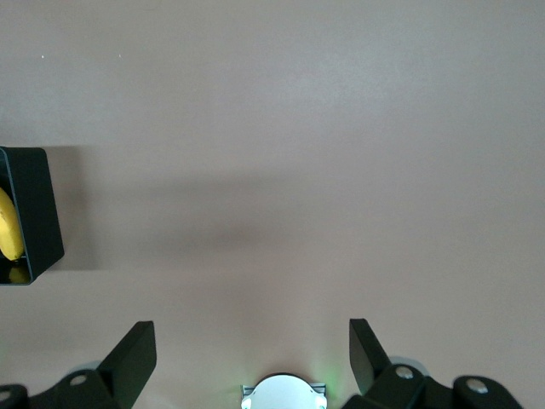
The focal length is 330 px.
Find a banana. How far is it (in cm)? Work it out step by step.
Position in the image: (12, 247)
Endpoints: (11, 202), (11, 260)
Size in pixels = 260 - 202 = 58 px
Actual size ≈ 10.7 cm
Distance from the camera = focal length · actual size / size in pixels = 330 · 10.7 / 58 = 60.9 cm
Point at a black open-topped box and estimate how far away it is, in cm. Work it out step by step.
Position in the image: (25, 178)
Endpoints: (31, 147), (31, 281)
Size in pixels = 281 - 147 = 134 px
Actual size ≈ 23.8 cm
Distance from the camera = focal length · actual size / size in pixels = 330 · 23.8 / 134 = 58.6 cm
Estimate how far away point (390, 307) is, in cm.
66.7
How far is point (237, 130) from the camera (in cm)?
59.6
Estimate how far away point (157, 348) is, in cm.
71.6
